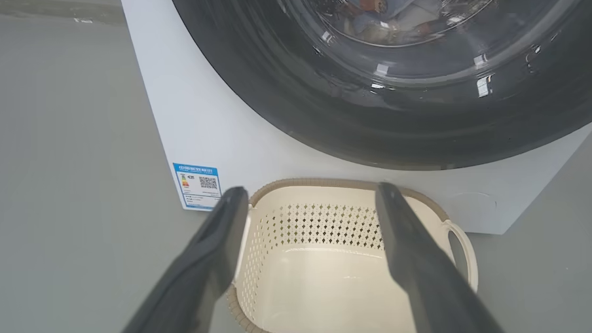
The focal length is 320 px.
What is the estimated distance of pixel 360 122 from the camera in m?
0.358

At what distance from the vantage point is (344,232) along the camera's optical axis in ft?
1.718

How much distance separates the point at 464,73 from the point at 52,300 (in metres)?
0.607

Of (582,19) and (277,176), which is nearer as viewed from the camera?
(582,19)

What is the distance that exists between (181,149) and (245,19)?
8.94 inches

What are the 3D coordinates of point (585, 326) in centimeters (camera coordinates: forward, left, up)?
(45.6, -43.6, -24.5)

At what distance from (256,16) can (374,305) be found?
0.423m

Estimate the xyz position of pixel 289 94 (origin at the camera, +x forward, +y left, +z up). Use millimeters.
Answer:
(346, 7, 79)

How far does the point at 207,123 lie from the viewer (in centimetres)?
42.3

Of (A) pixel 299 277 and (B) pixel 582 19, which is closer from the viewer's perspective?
(B) pixel 582 19

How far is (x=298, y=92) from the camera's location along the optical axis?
0.345m

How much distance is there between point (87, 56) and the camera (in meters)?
0.860

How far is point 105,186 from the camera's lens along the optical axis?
0.602 metres

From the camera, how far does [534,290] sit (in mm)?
495

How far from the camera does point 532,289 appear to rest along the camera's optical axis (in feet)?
1.628

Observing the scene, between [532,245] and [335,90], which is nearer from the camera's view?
[335,90]

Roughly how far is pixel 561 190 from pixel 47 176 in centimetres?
104.3

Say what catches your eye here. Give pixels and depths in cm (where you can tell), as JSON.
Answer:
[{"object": "door", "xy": [268, 79], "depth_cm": 33.6}, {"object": "machine", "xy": [190, 124], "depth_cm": 42.6}, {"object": "clothes", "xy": [389, 6]}]
